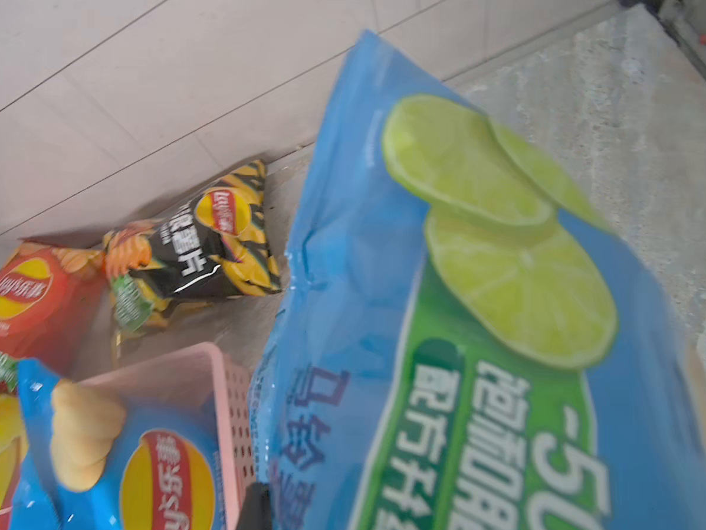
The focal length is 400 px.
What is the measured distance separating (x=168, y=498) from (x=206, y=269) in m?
0.181

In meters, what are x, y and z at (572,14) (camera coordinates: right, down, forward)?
(0.202, -0.223, 0.434)

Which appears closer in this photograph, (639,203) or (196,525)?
(196,525)

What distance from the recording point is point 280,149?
47.2 centimetres

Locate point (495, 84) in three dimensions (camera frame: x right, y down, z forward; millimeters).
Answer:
(134, -165, 430)

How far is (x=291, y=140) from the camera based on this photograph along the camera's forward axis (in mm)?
465

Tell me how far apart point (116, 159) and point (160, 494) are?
0.331 metres

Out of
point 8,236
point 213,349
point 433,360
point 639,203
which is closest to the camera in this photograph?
point 433,360

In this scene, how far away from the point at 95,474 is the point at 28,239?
0.405m

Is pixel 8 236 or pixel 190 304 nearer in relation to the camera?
pixel 190 304

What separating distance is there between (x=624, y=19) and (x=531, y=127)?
12.1 cm

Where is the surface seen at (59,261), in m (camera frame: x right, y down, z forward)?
(-0.348, -0.004, 0.411)

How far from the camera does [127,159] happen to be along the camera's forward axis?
40.6 cm

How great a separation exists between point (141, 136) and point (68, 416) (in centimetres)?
28.2

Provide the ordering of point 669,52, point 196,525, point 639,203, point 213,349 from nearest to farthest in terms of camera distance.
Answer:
point 196,525 → point 213,349 → point 639,203 → point 669,52

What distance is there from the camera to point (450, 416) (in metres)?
0.070

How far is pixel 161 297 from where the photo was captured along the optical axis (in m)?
0.354

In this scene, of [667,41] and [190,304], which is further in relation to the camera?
[667,41]

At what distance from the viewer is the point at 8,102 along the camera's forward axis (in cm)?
30.6

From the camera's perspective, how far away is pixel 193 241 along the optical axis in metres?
0.355

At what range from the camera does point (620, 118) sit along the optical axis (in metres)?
0.391

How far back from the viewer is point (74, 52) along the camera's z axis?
0.293m

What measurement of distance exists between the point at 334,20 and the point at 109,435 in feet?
1.174
